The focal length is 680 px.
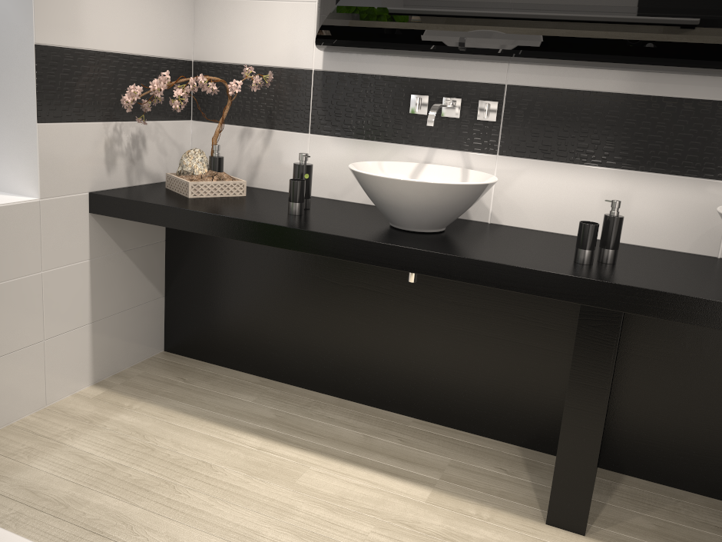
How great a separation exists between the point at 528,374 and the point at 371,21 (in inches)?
58.9

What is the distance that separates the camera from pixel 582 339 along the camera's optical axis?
2085mm

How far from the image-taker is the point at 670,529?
2289 millimetres

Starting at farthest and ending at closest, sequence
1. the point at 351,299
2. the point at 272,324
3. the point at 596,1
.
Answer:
the point at 272,324
the point at 351,299
the point at 596,1

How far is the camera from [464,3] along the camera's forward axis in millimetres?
2403

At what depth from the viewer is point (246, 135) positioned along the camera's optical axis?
3.17 metres

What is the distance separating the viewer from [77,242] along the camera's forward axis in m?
2.76

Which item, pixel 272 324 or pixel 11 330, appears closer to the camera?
pixel 11 330

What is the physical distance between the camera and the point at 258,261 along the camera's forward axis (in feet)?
10.1

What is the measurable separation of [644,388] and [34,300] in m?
2.31

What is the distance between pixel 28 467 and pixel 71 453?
145 mm

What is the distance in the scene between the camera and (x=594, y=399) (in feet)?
6.93

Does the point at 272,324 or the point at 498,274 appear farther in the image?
the point at 272,324

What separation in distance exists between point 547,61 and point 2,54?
1994 mm

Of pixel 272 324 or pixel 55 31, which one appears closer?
pixel 55 31

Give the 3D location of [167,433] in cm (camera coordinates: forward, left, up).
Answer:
(264, 74, -62)

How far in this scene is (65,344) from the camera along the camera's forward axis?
9.19 ft

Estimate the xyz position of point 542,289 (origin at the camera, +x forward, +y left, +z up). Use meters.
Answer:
(2.10, -0.56, -0.06)

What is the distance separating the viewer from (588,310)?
2.06m

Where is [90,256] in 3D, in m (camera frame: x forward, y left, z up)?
(2.83, 1.12, 0.06)

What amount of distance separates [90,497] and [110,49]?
170 cm

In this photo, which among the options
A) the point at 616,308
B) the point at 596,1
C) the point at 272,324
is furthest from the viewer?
the point at 272,324

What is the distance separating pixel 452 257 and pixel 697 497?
4.28 feet
